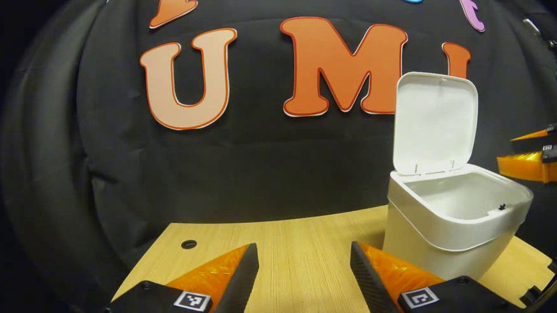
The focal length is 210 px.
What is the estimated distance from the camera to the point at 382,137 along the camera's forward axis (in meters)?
0.549

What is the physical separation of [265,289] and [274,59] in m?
0.638

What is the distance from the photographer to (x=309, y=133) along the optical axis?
1.794 ft

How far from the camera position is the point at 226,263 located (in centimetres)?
11.4

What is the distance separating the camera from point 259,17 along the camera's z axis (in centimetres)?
42.6

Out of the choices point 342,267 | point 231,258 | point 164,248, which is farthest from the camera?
point 164,248

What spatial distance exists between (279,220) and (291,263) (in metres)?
0.204

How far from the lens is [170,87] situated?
19.66 inches

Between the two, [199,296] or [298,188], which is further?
[298,188]

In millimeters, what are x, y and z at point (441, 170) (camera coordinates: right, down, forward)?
(315, 31, 306)

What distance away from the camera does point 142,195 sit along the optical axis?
0.590m

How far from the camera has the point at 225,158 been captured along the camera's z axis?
57.3 cm

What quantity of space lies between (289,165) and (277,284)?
367 mm

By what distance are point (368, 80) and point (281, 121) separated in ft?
0.900

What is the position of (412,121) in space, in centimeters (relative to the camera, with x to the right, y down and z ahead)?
(22.2, -7.0, 28.7)

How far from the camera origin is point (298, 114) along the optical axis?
52.5 centimetres

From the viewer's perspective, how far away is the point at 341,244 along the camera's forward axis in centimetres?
51.1

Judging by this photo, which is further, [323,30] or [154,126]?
[154,126]

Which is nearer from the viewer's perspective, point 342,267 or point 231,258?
point 231,258

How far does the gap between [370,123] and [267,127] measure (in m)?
0.292

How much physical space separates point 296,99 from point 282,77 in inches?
3.01

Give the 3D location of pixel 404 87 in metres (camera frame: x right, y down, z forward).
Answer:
(0.201, -0.129, 0.269)

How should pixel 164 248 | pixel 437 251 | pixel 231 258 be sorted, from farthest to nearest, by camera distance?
pixel 164 248 > pixel 437 251 > pixel 231 258
